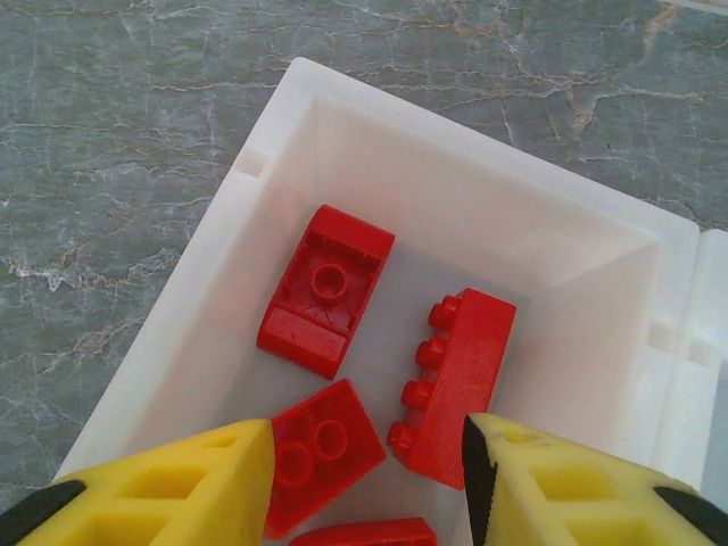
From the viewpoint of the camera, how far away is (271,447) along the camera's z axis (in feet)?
0.313

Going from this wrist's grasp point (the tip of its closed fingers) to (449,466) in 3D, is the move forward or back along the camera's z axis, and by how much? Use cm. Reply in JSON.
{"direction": "forward", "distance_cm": 4.8}

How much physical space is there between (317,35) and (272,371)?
0.161m

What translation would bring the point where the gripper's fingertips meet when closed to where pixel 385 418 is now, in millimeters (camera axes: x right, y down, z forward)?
(9, 21, 79)

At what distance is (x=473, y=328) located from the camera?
153 mm

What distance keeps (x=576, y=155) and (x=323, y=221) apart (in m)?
0.132

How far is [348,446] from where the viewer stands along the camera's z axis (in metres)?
0.146

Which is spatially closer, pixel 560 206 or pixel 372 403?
pixel 560 206

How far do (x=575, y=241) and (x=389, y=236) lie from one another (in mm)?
66

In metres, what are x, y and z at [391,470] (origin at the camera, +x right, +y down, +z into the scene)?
(0.013, 0.074, 0.167)

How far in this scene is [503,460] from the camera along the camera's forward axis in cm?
7.1

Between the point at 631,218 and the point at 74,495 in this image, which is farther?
the point at 631,218

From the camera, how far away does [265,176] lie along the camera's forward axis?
0.113 m

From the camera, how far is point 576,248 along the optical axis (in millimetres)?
134

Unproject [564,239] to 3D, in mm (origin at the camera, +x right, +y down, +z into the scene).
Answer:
(61, -10, 132)

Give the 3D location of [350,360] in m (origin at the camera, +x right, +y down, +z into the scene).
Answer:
(-0.003, 0.034, 0.177)

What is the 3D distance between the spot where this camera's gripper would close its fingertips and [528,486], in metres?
0.038

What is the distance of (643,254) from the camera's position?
120 mm

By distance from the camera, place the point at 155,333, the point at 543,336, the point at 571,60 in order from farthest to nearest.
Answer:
the point at 571,60, the point at 543,336, the point at 155,333

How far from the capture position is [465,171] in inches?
4.83

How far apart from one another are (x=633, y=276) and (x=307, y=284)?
102 millimetres

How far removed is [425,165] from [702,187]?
172 mm

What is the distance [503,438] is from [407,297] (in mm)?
107

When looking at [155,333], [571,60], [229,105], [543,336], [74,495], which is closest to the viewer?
[74,495]

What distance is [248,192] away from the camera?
111 mm

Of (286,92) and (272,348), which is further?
(272,348)

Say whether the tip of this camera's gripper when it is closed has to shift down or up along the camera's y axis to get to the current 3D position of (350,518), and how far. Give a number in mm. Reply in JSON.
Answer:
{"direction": "down", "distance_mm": 55}
